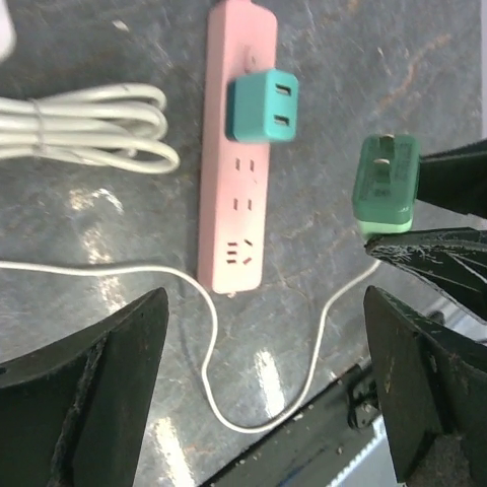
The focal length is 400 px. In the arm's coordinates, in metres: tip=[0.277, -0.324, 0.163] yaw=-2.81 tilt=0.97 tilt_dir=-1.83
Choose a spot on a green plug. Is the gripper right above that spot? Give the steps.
Green plug: at (384, 197)
Going straight down, the gripper lands at: (125, 251)
Error right in the image ≈ 0.061 m
Error up in the image ≈ 0.035 m
Image right, in the arm's axes = (cos(yaw), sin(yaw)) = (cos(-2.81), sin(-2.81)) = (-0.946, -0.326)
Image up, in the arm's axes = (-sin(yaw), cos(yaw)) = (0.326, -0.946)
Move = error right × image right + error up × image up = 0.061 × (-0.946, -0.326) + 0.035 × (0.326, -0.946) = (-0.046, -0.053) m
Target = tip + move = (0.277, -0.324) + (-0.046, -0.053) = (0.231, -0.377) m
Length of the move = √((-0.046)² + (-0.053)²) = 0.070 m
Lined up (within 0.02 m)? 0.070 ≥ 0.02, so no
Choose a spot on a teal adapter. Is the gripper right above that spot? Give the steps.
Teal adapter: at (262, 98)
Going straight down, the gripper lands at: (125, 251)
Error right in the image ≈ 0.059 m
Error up in the image ≈ 0.093 m
Image right, in the arm's axes = (cos(yaw), sin(yaw)) = (cos(-2.81), sin(-2.81)) = (-0.946, -0.326)
Image up, in the arm's axes = (-sin(yaw), cos(yaw)) = (0.326, -0.946)
Move = error right × image right + error up × image up = 0.059 × (-0.946, -0.326) + 0.093 × (0.326, -0.946) = (-0.025, -0.107) m
Target = tip + move = (0.277, -0.324) + (-0.025, -0.107) = (0.252, -0.431) m
Length of the move = √((-0.025)² + (-0.107)²) = 0.110 m
Lined up (within 0.02 m)? 0.110 ≥ 0.02, so no
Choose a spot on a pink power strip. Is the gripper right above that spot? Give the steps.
Pink power strip: at (241, 29)
Going straight down, the gripper lands at: (125, 251)
Error right in the image ≈ 0.073 m
Error up in the image ≈ 0.146 m
Image right, in the arm's axes = (cos(yaw), sin(yaw)) = (cos(-2.81), sin(-2.81)) = (-0.946, -0.326)
Image up, in the arm's axes = (-sin(yaw), cos(yaw)) = (0.326, -0.946)
Move = error right × image right + error up × image up = 0.073 × (-0.946, -0.326) + 0.146 × (0.326, -0.946) = (-0.021, -0.162) m
Target = tip + move = (0.277, -0.324) + (-0.021, -0.162) = (0.256, -0.486) m
Length of the move = √((-0.021)² + (-0.162)²) = 0.163 m
Lined up (within 0.02 m)? 0.163 ≥ 0.02, so no
